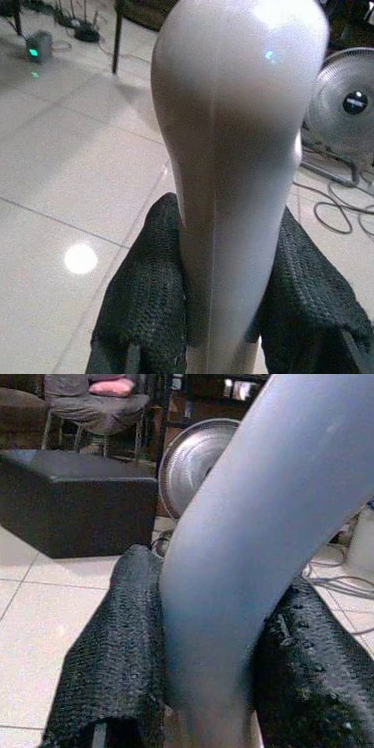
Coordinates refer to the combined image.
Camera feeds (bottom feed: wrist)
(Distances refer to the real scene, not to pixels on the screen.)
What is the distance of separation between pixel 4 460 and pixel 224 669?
4.765 feet

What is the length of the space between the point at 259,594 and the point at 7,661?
976mm

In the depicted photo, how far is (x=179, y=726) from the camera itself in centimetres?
8.1

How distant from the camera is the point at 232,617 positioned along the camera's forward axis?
0.225 feet

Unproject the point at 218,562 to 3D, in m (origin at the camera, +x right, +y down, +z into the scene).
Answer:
(0.005, 0.000, 0.066)

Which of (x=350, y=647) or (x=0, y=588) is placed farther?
(x=0, y=588)

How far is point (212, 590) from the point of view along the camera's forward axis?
68mm

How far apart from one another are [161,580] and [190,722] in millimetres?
28

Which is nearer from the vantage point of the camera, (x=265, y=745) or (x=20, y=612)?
(x=265, y=745)

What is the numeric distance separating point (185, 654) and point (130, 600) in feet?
0.045

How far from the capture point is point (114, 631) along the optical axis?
62 mm

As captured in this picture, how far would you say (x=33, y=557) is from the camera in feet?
4.311

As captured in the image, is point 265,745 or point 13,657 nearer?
point 265,745

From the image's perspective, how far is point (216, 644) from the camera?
0.233 feet

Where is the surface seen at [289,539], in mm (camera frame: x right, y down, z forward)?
(16, -3, 64)

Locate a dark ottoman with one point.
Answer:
(75, 501)

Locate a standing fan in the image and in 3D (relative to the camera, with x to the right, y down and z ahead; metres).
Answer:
(190, 466), at (0.014, -0.321, 1.375)

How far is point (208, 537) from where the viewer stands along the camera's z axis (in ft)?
0.222

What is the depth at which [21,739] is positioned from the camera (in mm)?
768
